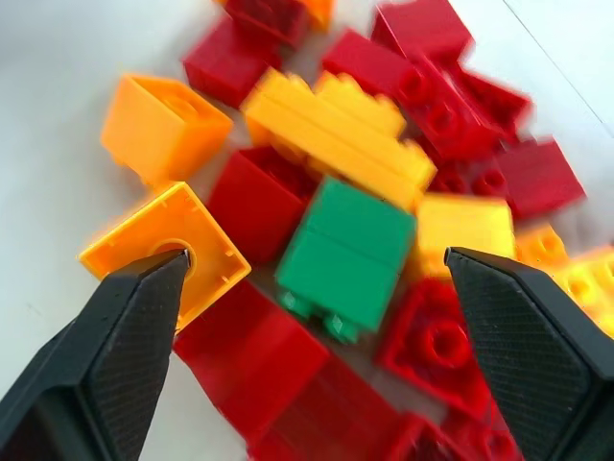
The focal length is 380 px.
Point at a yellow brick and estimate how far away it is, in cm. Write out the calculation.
Location: (474, 223)
Edges: (417, 234), (514, 240)
Size in the image = √((514 - 417)² + (240 - 234)²) = 97 px
Physical size ≈ 3.0 cm
Depth = focal length × physical size / size in the image = 380 × 3.0 / 97 = 11.8 cm
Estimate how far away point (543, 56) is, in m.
0.177
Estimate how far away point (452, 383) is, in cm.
11.5
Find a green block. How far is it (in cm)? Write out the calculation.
Location: (346, 215)
Edges: (314, 201), (411, 245)
Size in the image = √((411 - 314)² + (245 - 201)²) = 107 px
Physical size ≈ 3.2 cm
Depth = focal length × physical size / size in the image = 380 × 3.2 / 107 = 11.4 cm
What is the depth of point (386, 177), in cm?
12.2
